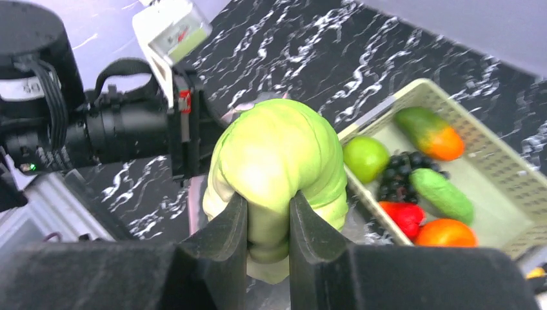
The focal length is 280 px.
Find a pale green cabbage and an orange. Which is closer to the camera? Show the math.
Pale green cabbage: at (278, 148), depth ≈ 12.8 cm
Orange: at (445, 232), depth ≈ 38.6 cm
Depths: 12.8 < 38.6
Closer to the camera: pale green cabbage
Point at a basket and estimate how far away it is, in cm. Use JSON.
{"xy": [496, 179], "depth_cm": 44.9}
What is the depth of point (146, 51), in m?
0.18
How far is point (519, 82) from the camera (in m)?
0.52
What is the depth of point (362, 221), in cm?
10.9
